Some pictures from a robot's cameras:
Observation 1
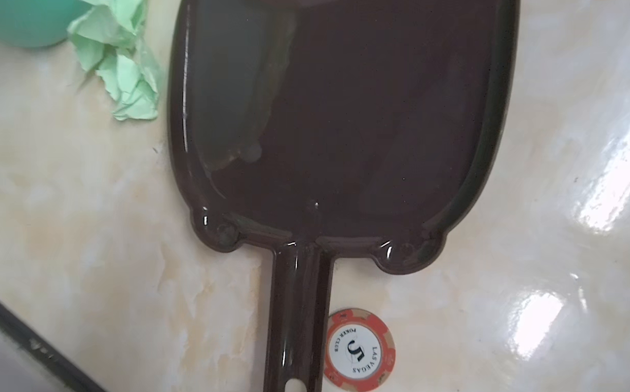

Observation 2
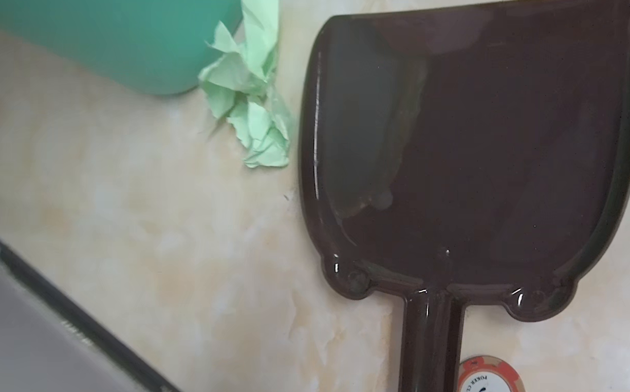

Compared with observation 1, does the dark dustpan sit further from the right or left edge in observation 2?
left
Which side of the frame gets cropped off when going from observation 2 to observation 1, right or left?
left
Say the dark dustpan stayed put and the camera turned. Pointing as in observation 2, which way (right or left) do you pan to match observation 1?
right
